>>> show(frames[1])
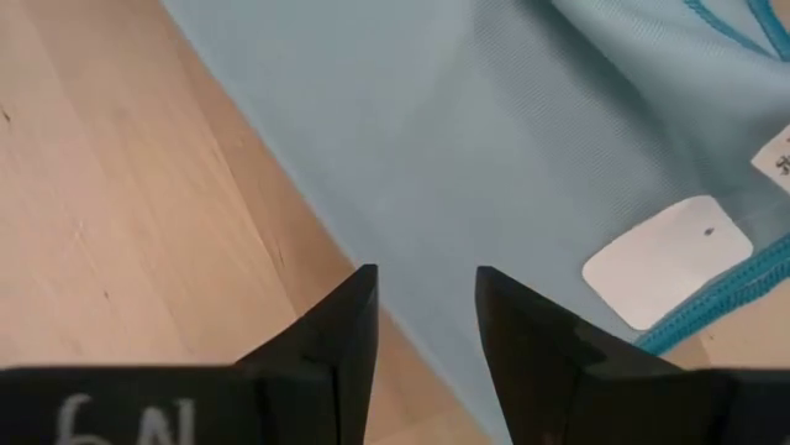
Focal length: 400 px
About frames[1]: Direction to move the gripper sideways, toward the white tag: right.
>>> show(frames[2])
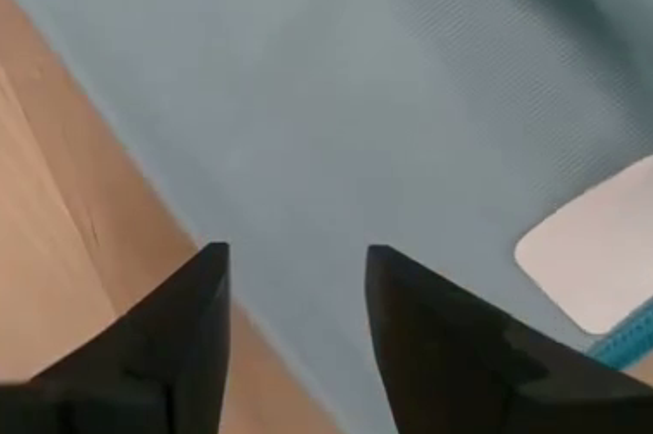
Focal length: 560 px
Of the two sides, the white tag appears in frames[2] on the right.
